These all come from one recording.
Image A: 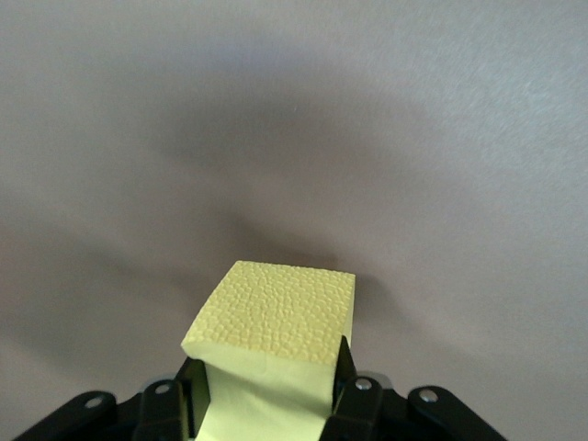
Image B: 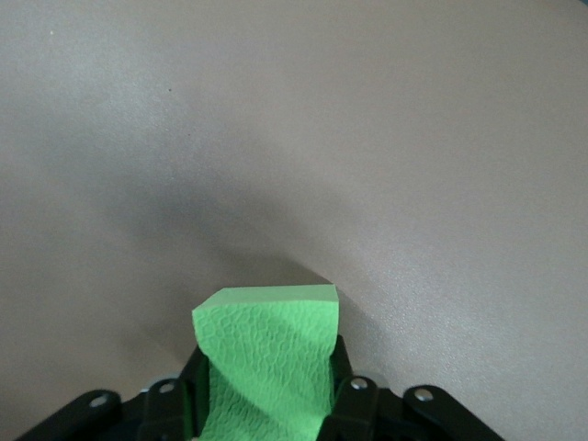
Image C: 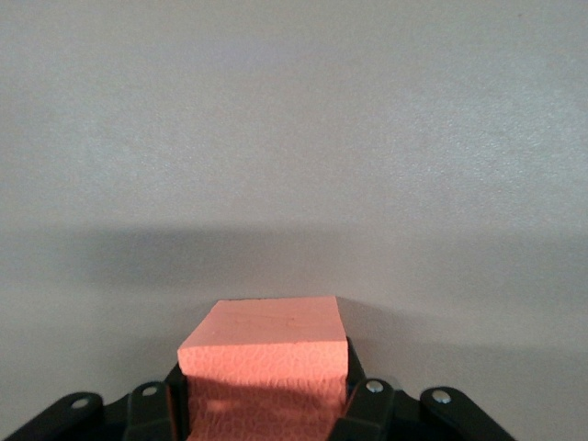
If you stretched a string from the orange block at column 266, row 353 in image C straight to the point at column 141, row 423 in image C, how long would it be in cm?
About 4.1 cm.
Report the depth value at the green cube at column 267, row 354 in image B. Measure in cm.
The depth is 13.8 cm.
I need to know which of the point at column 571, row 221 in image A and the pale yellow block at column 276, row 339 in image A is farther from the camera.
The point at column 571, row 221 in image A is more distant.
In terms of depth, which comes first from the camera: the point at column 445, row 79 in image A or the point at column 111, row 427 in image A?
The point at column 111, row 427 in image A sits closer.
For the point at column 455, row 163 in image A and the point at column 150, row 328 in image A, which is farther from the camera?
The point at column 150, row 328 in image A is farther.
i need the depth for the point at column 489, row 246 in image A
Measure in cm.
About 16.6 cm.
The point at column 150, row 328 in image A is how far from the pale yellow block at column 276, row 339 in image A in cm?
Best guess: 14.0 cm.
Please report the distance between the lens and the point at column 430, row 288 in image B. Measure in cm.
18.9 cm, roughly.
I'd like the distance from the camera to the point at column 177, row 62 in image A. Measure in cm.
Roughly 17.2 cm.
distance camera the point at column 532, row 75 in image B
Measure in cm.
Roughly 19.4 cm from the viewpoint.
